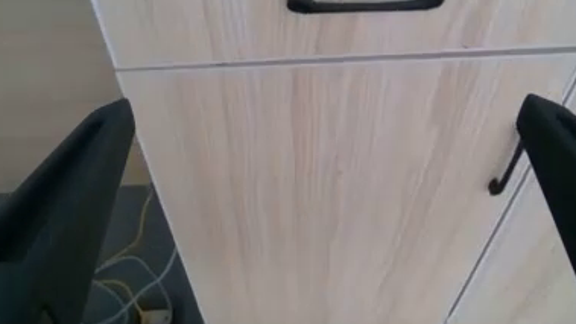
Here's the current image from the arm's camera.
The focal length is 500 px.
- Report the depth value at the point at (557, 72).
[A] 249 mm
[B] 528 mm
[C] 363 mm
[D] 769 mm
- [B]
- From the viewpoint of this shot, is the black handle near (365, 2) under 270 mm away?
[A] No
[B] Yes
- [A]
- How far does the camera sit from the point at (181, 140)?
[A] 860 mm
[B] 564 mm
[C] 370 mm
[D] 243 mm
- [B]
- Range to the point at (438, 9)?
[A] 71 mm
[B] 442 mm
[C] 131 mm
[D] 241 mm
- [B]
- Please tell me the depth of the point at (433, 318) as seen from the camera.
[A] 1844 mm
[B] 1039 mm
- [B]
- Does the point at (28, 119) appear deeper in the image than the point at (210, 291)?
[A] Yes
[B] No
- [A]
